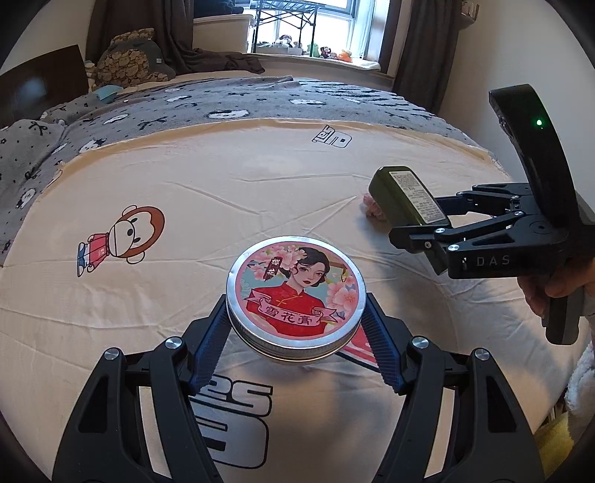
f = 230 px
d(the round silver tin at (x=296, y=290), the grey patterned blanket at (x=260, y=104)) (centimeters):
54.1
farther from camera (the round silver tin at (x=296, y=290) vs the cream bedsheet at (x=208, y=186)):
cream bedsheet
the grey patterned blanket at (x=260, y=104) observed depth (centimeters):
49.6
more distant: the spot at pixel (x=341, y=202) or the spot at pixel (x=381, y=274):
spot at pixel (x=341, y=202)
the spot at pixel (x=116, y=317) depth (from camera) (centimeters):
13.5
distance from camera to the spot at pixel (x=289, y=91) (centimeters):
61.9
